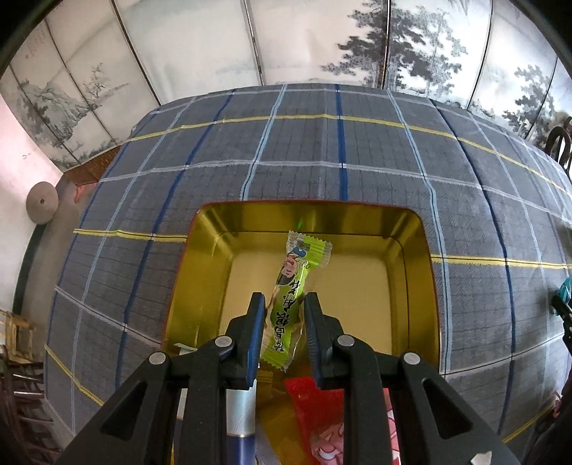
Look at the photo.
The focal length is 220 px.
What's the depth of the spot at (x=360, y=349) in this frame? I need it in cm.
Somewhere near 7.0 centimetres.

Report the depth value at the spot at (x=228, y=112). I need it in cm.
I'd say 32.6 centimetres.

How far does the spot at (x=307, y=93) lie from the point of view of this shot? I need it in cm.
Depth: 33.1 centimetres.

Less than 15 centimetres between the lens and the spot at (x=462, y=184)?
nope

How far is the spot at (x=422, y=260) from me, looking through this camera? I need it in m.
Roughly 0.136 metres from the viewpoint.

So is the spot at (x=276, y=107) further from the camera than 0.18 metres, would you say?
yep

